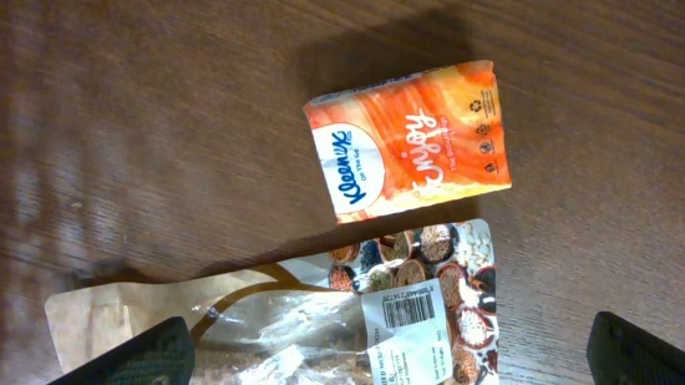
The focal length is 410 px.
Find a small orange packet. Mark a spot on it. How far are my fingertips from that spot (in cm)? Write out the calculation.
Where the fingertips would meet: at (389, 337), depth ≈ 9.5 cm
Small orange packet: at (407, 131), depth ≈ 15.7 cm
Forward = object depth − fingertip depth = 15.7 − 9.5 = 6.2 cm
Right of the fingertips ≈ 0.7 cm
Down from the fingertips ≈ -5.8 cm
Straight-line distance = √(forward² + right² + down²) = √(6.2² + 0.7² + (-5.8)²) = 8.5 cm
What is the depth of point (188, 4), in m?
0.173
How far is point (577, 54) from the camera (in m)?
0.174
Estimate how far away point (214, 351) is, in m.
0.199
